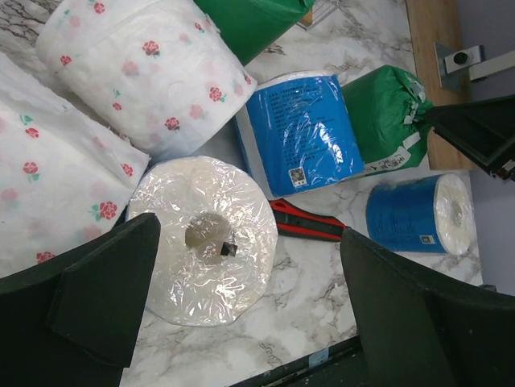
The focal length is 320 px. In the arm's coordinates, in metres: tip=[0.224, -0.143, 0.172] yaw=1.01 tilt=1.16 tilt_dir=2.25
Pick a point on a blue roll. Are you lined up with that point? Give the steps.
Blue roll: pixel (298, 140)
Where the gripper would land, going straight down: (194, 241)
Error right in the picture ≈ 0.099 m
Error up in the picture ≈ 0.089 m
Picture right, in the arm's axes = (cos(yaw), sin(yaw)) = (cos(1.01), sin(1.01)) = (0.532, 0.847)
Picture up, in the arm's axes = (-sin(yaw), cos(yaw)) = (-0.847, 0.532)
Move = error right × picture right + error up × picture up = 0.099 × (0.532, 0.847) + 0.089 × (-0.847, 0.532) = (-0.023, 0.131) m
New position = tip + move = (0.224, -0.143) + (-0.023, 0.131) = (0.201, -0.012) m
Length of the move = √((-0.023)² + 0.131²) = 0.133 m
Lined up (within 0.02 m)? 0.133 ≥ 0.02, so no
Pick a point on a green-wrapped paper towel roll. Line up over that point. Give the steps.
Green-wrapped paper towel roll: pixel (387, 104)
Where the gripper would land, going straight down: (194, 241)
Error right in the picture ≈ 0.195 m
Error up in the picture ≈ 0.139 m
Picture right, in the arm's axes = (cos(yaw), sin(yaw)) = (cos(1.01), sin(1.01)) = (0.532, 0.847)
Picture up, in the arm's axes = (-sin(yaw), cos(yaw)) = (-0.847, 0.532)
Move = error right × picture right + error up × picture up = 0.195 × (0.532, 0.847) + 0.139 × (-0.847, 0.532) = (-0.014, 0.239) m
New position = tip + move = (0.224, -0.143) + (-0.014, 0.239) = (0.210, 0.096) m
Length of the move = √((-0.014)² + 0.239²) = 0.239 m
Lined up already (within 0.02 m)? 0.239 ≥ 0.02, so no
